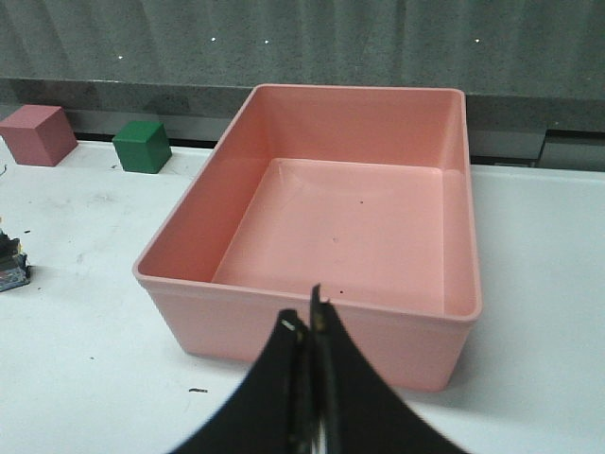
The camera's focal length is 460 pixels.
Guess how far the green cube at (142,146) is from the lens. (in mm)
588
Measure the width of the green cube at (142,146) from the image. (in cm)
6.4
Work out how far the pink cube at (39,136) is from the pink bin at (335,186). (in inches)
15.5
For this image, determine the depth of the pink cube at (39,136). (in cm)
61.5
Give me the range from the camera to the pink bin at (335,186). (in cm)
56.0
